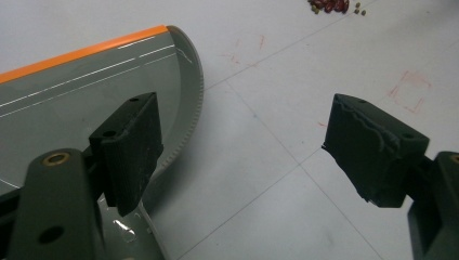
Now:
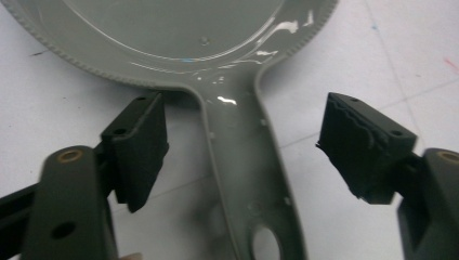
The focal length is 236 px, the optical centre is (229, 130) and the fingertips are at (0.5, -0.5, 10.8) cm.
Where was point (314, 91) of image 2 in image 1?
[218, 181]
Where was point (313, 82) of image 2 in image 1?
[215, 174]
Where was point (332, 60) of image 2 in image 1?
[227, 150]
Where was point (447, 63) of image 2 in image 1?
[322, 126]
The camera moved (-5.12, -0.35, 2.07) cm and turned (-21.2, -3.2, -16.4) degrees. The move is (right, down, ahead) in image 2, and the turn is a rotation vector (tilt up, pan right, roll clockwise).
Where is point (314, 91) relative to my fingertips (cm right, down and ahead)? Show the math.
Same point in image 1: (218, 181)
Lens distortion: small
Without the rotation = (218, 181) rotated by (21.2, 3.2, 16.4) degrees = (230, 90)
Shift in x = 230 - 314 = -84 px
Pixels from centre = 230 - 229 = 1 px
Depth = (focal length · move right - pixels from centre · move ahead) / shift = (236 · (-5.12) - 1 · 2.07) / (-84) = (-1208.32 - 2.07) / (-84) = -1210.39 / (-84) = 14.4 cm
Right of the camera = (x - centre x) · depth / focal length = (314 - 229) · 14.4 / 236 = 5.2 cm
Down from the camera = (y - centre y) · depth / focal length = (91 - 130) · 14.4 / 236 = -2.4 cm
From the fingertips = (right, down, depth) - fingertips = (5.2, -2.4, 14.4) - (0.5, -0.5, 10.8) = (4.7, -1.9, 3.6) cm
Would the fingertips close on that exact spot? no
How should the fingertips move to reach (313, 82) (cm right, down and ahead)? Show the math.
Same point in image 1: (215, 174)
Lens distortion: small
Without the rotation = (215, 174) rotated by (21.2, 3.2, 16.4) degrees = (229, 83)
Shift in x = 229 - 313 = -84 px
Pixels from centre = 229 - 229 = 0 px
Depth = (focal length · move right - pixels from centre · move ahead) / shift = (236 · (-5.12) - 0 · 2.07) / (-84) = (-1208.32 - 0) / (-84) = -1208.32 / (-84) = 14.4 cm
Right of the camera = (x - centre x) · depth / focal length = (313 - 229) · 14.4 / 236 = 5.1 cm
Down from the camera = (y - centre y) · depth / focal length = (82 - 130) · 14.4 / 236 = -2.9 cm
From the fingertips = (right, down, depth) - fingertips = (5.1, -2.9, 14.4) - (0.5, -0.5, 10.8) = (4.6, -2.4, 3.6) cm
Would the fingertips close on that exact spot? no
